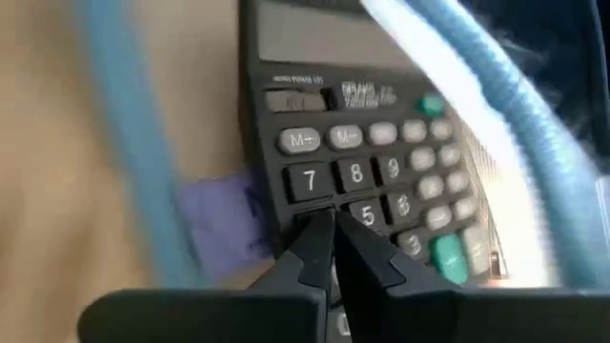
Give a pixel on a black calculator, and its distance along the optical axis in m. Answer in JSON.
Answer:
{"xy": [372, 143], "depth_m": 0.125}

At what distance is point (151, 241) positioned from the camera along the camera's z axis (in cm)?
10.9

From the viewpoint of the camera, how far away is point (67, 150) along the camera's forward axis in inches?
3.97

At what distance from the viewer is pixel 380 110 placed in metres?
0.132

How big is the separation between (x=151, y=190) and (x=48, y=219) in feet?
0.100

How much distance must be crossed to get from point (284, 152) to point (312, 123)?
17 millimetres

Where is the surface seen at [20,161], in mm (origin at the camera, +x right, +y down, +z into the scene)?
(-88, -3, 94)

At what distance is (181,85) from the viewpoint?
12.6cm

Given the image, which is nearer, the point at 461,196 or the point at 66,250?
the point at 66,250

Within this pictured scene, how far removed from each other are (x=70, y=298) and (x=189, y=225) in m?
0.040

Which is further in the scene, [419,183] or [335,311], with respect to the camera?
[419,183]

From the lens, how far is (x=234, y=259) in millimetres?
111

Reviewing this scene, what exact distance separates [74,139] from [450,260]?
5.92 inches

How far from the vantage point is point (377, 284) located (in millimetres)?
63

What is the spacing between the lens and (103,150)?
10.6 cm

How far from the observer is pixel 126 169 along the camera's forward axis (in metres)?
0.109

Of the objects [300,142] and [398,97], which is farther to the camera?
[398,97]

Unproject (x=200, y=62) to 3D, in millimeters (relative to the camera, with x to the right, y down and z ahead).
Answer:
(-45, -47, 132)
